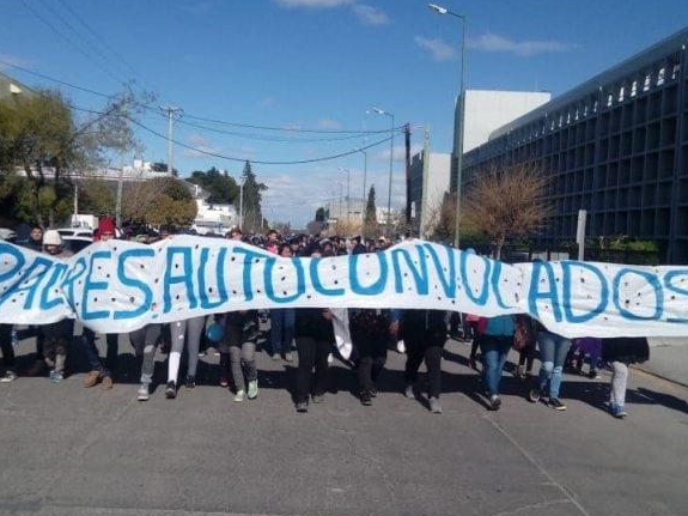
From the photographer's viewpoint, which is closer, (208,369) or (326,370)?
(326,370)

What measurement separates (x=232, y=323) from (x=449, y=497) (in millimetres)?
3869

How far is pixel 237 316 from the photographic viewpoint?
9.02 m

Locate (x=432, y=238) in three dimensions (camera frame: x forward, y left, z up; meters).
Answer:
(50.56, -5.74, 1.24)

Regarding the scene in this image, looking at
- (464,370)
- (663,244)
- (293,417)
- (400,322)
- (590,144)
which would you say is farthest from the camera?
(590,144)

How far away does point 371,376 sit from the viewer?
9973mm

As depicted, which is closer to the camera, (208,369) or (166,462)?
(166,462)

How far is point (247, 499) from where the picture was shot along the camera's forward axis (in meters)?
5.68

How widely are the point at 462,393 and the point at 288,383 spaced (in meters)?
2.24

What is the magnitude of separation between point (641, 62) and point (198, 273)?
31.4m

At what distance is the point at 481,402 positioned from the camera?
949 cm

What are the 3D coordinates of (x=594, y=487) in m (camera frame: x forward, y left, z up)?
(6.42, -2.05, -1.88)

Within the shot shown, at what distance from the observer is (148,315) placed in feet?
29.7

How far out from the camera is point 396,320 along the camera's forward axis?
33.1 ft

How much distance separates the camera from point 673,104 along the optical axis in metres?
32.0

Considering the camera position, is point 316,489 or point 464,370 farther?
point 464,370

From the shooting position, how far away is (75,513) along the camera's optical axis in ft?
17.3

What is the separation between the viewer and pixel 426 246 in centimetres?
963

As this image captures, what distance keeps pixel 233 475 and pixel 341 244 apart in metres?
13.4

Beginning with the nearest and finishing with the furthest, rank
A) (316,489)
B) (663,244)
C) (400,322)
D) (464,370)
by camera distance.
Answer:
(316,489) → (400,322) → (464,370) → (663,244)

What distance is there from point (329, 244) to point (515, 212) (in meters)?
23.1

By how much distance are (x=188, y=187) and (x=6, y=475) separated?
73984 mm

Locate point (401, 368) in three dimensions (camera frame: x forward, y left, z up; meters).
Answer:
(11.72, -0.86, -1.66)
